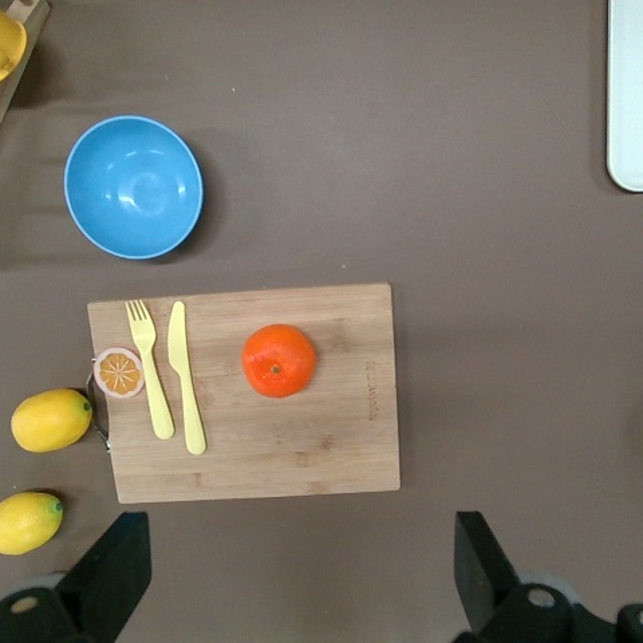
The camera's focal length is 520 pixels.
what's the forward distance to the cutting board located at <324, 438> from the fingertips along the gripper's axis
=> 41.3 centimeters
What's the z-distance of the orange located at <280, 358> from the camera?
=> 51.1 centimeters
Gripper needs to face the orange located at <280, 358>. What's the shift across and up/down?
=> Left 4.5 centimeters, then up 0.1 centimeters
